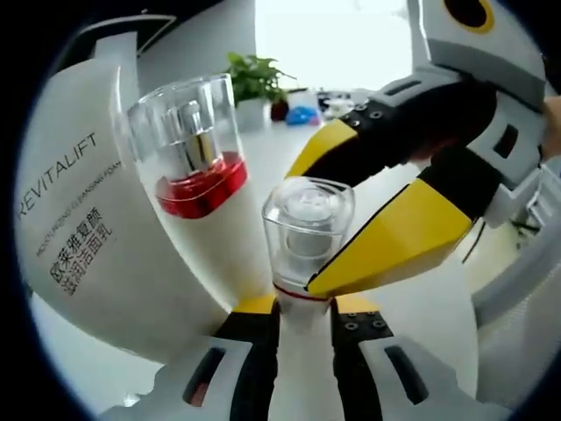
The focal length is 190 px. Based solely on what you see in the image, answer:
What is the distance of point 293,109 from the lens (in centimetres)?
65.9

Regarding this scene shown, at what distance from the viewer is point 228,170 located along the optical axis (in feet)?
0.225

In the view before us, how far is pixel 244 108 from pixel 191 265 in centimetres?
75.2

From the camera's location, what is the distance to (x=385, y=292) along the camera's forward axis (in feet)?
0.501

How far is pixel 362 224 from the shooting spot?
22.9 centimetres

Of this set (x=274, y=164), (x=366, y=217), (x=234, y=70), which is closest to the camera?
(x=366, y=217)

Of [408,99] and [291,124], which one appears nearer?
[408,99]

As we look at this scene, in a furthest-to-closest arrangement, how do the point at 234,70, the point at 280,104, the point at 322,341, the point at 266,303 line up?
the point at 280,104, the point at 234,70, the point at 322,341, the point at 266,303

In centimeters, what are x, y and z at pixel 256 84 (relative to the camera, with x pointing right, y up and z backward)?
(-16.3, 50.4, -57.3)

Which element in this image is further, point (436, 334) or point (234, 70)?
point (234, 70)

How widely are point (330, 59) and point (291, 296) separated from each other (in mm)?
2228

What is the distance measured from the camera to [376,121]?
0.063 metres

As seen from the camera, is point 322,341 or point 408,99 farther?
point 322,341

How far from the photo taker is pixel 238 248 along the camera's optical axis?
0.080m

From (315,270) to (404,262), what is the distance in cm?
3.4

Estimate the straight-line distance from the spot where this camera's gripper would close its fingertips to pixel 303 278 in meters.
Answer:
0.060

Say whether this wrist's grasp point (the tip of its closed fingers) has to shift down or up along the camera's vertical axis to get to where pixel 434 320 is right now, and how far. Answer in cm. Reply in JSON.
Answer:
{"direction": "down", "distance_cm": 4.7}

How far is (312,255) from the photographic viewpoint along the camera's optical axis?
0.205 feet

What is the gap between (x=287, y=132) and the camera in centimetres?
59.9

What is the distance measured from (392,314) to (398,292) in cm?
2.5

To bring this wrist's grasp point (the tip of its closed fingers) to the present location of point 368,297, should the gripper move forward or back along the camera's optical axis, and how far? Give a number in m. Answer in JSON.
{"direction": "forward", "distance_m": 0.027}

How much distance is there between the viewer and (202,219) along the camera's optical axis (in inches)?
2.43

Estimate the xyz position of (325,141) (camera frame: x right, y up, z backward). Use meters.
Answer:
(0.011, 0.030, -0.070)

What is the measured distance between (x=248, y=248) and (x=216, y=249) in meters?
0.016

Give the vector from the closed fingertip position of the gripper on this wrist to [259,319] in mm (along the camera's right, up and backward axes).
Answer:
(-16, 0, 45)

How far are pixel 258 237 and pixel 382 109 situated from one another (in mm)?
84

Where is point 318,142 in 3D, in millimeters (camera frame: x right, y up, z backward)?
(8, 30, -73)
